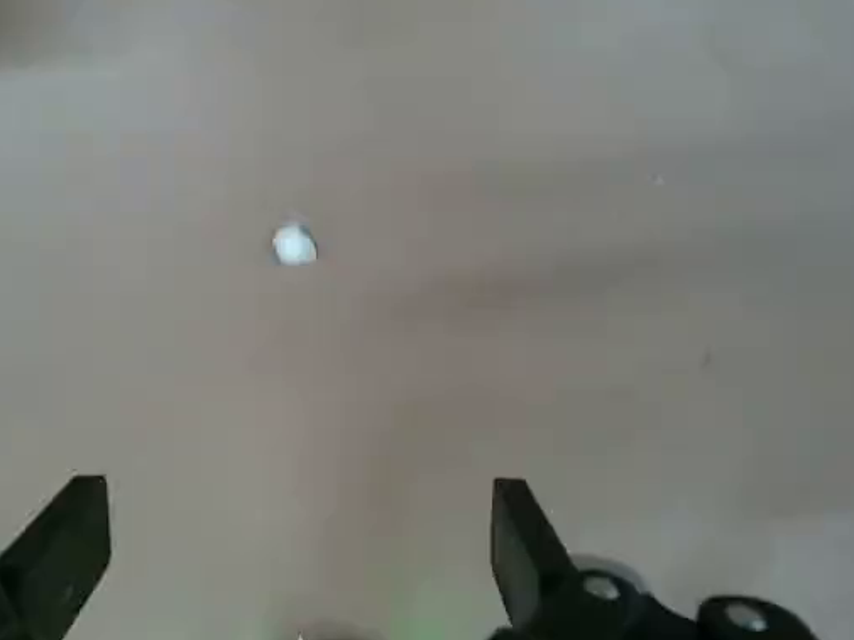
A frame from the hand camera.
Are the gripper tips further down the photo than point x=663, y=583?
No.

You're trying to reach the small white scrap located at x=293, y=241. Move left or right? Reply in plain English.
Relative to the end effector, the small white scrap located at x=293, y=241 falls on the left.

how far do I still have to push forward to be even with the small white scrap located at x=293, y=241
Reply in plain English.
The remaining forward travel before the fingers are even with the small white scrap located at x=293, y=241 is 403 mm.

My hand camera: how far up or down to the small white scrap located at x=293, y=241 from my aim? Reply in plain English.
The gripper's vertical error to the small white scrap located at x=293, y=241, expressed in its own frame, is 28 mm up.

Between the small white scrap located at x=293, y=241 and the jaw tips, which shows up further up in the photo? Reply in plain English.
In the photo, the small white scrap located at x=293, y=241 appears further up.

